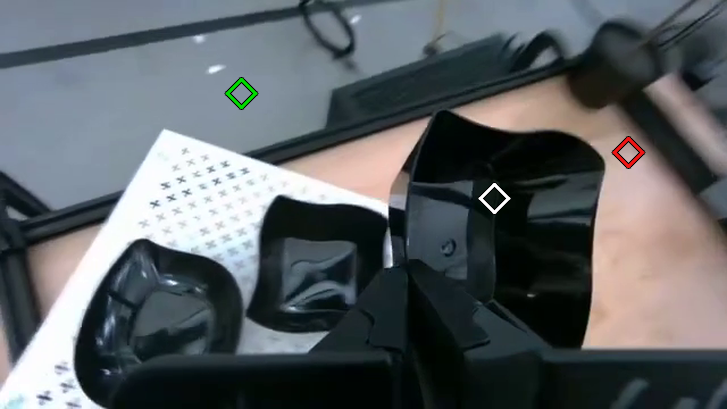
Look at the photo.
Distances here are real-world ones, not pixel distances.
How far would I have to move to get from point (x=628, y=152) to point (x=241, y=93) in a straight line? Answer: Around 1317 mm
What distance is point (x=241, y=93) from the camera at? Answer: Around 1459 mm
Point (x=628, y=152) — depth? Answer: Around 604 mm
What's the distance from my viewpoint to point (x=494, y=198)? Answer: Around 153 mm
